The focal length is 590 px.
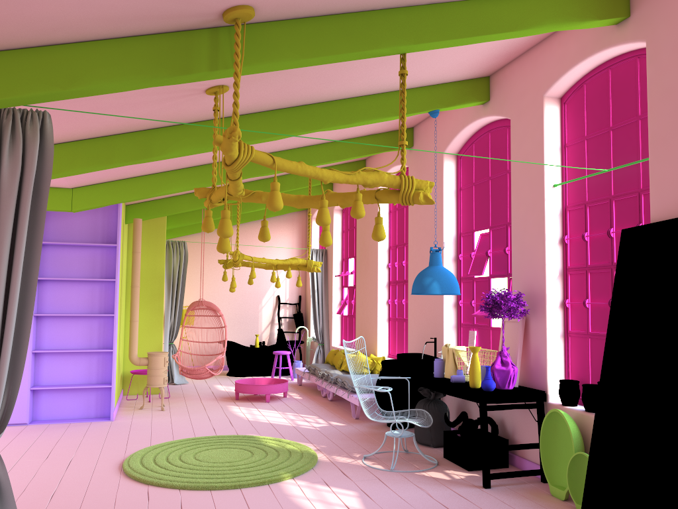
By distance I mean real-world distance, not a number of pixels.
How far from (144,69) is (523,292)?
13.3ft

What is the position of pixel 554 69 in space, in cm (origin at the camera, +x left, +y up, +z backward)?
(-200, 177, -545)

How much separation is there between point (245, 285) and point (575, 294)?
951 cm

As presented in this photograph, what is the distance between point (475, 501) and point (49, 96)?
425 cm

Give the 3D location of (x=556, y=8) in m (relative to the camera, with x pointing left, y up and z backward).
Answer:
(-1.62, 1.88, -4.38)

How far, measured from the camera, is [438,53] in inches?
206

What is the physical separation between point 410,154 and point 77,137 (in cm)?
478

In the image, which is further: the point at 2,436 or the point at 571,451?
the point at 2,436

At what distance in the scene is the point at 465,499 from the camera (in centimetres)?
483

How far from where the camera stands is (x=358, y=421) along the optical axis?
25.9ft

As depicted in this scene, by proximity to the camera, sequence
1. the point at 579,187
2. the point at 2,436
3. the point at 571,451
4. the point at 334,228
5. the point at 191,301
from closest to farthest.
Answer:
1. the point at 571,451
2. the point at 579,187
3. the point at 2,436
4. the point at 334,228
5. the point at 191,301

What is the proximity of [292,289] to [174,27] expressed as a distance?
10.9m

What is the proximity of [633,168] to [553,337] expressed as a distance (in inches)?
65.5

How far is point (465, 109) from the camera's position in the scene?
7.02m

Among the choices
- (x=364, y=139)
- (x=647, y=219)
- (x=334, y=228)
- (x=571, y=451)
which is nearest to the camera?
(x=647, y=219)

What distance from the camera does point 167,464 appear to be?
220 inches

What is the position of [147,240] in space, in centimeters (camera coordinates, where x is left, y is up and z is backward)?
(331, 35, -1013)

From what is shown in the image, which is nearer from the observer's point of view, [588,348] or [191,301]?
[588,348]

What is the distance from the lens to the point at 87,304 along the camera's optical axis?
7983 millimetres

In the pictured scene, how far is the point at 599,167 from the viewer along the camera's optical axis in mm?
5158

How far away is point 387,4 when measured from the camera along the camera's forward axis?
3897mm

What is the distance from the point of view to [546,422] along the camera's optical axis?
5074 mm

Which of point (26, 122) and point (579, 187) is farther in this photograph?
point (579, 187)
